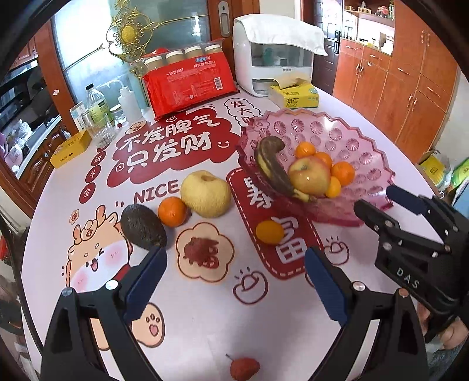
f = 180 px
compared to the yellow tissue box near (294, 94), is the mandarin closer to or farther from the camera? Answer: closer
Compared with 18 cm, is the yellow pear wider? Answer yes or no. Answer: No.
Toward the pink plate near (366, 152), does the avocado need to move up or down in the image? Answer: up
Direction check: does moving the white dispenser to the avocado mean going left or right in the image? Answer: left
